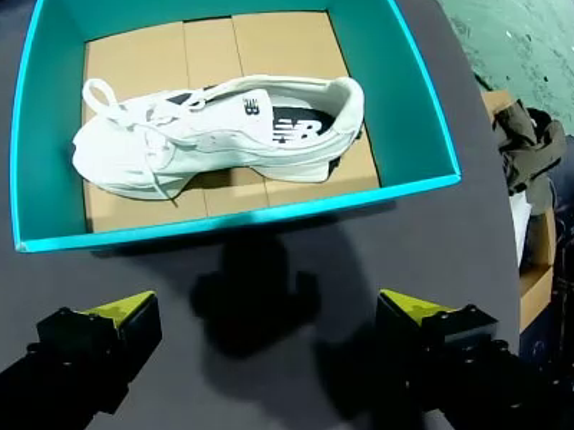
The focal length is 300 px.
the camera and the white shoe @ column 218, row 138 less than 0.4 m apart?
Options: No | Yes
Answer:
Yes
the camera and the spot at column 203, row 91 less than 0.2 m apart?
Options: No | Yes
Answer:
No
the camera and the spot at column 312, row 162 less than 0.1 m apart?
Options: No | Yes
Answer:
No
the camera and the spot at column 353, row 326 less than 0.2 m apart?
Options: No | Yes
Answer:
No
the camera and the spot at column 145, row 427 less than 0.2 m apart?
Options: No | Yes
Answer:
No
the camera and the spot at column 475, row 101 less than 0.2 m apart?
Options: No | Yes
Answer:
No
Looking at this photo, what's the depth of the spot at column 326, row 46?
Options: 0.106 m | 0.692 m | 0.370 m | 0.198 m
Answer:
0.370 m
